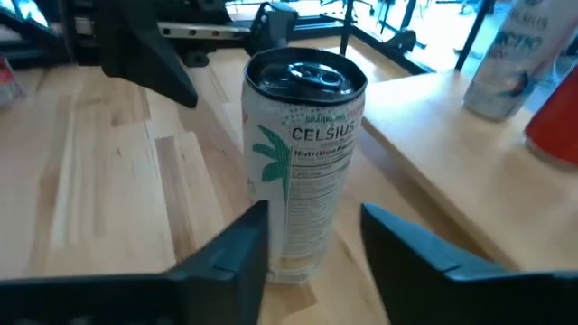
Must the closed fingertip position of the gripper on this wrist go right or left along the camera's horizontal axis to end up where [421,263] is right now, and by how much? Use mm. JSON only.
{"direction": "right", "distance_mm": 18}

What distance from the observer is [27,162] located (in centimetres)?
28.8

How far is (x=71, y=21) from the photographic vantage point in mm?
177

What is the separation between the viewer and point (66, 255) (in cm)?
22.1

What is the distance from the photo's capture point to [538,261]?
0.193 meters

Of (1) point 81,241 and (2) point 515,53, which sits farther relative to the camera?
(2) point 515,53

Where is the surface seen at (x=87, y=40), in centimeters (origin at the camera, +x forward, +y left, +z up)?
(19.2, 13.8, 8.2)

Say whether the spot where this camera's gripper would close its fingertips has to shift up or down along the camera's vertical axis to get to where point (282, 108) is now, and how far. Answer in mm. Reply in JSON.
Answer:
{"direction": "up", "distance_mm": 38}

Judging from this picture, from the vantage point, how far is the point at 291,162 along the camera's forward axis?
115 millimetres

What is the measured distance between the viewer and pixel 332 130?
0.357 feet

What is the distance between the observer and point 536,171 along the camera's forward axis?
26.0cm

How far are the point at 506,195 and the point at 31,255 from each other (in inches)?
14.74

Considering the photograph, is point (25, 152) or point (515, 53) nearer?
point (515, 53)

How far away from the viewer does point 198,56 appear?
0.824 ft

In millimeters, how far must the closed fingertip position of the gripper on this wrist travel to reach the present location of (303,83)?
49

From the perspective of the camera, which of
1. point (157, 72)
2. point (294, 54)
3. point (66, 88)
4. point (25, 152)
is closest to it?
point (294, 54)

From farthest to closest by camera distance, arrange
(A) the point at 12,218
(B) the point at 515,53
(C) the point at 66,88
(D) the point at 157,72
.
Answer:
(C) the point at 66,88, (B) the point at 515,53, (A) the point at 12,218, (D) the point at 157,72

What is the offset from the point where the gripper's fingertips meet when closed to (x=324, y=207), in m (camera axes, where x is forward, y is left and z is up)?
(0.031, -0.004, -0.002)

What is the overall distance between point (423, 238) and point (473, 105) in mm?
306

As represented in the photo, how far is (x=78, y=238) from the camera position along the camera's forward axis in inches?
9.12

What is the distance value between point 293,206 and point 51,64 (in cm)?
49.6

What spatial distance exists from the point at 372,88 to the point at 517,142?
15.9 centimetres

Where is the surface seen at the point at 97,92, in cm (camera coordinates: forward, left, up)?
(38.7, 26.3, 9.5)

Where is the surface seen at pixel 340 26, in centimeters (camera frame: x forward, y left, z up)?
(59.3, -9.2, 27.8)

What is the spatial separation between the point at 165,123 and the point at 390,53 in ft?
1.327

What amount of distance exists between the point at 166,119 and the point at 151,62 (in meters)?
0.185

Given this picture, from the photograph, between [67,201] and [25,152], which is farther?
[25,152]
